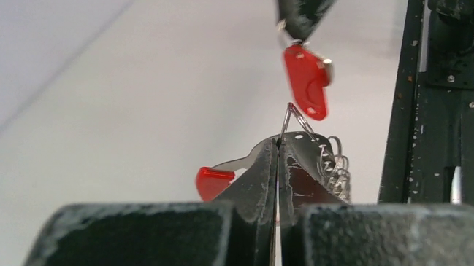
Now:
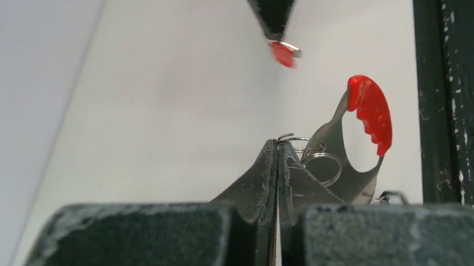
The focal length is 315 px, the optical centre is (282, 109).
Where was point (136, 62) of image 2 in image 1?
[126, 78]
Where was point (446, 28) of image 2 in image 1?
[415, 137]
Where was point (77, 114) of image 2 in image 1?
[43, 107]
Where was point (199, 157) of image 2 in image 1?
[156, 186]
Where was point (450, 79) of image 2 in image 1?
[410, 179]
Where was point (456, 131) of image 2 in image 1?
hidden
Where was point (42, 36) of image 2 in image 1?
[45, 24]
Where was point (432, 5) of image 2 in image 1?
[407, 115]
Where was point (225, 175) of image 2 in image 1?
hidden
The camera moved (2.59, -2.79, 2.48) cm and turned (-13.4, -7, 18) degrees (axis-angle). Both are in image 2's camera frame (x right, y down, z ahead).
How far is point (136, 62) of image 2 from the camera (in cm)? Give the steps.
In image 1: (126, 78)
Lens distortion: small
Without the rotation = (126, 78) rotated by (13.4, 7, -18) degrees = (154, 50)
Disparity in x = 154 - 136 = 18 px
Pixels from centre = 154 - 282 = -128 px
Depth = (focal length × move right - pixels from centre × move ahead) / disparity = (315 × 2.59 - (-128) × 2.48) / 18 = (815.85 - (-317.44)) / 18 = 1133.29 / 18 = 63.0 cm
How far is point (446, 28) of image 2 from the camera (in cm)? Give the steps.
In image 1: (415, 137)
Lens distortion: small
Without the rotation = (415, 137) rotated by (13.4, 7, -18) degrees = (457, 11)
Disparity in y = 11 - 28 = -17 px
Pixels from centre = 11 - 109 = -98 px
Depth = (focal length × move down - pixels from centre × move ahead) / disparity = (315 × (-2.79) - (-98) × 2.48) / (-17) = (-878.85 - (-243.04)) / (-17) = -635.81 / (-17) = 37.4 cm
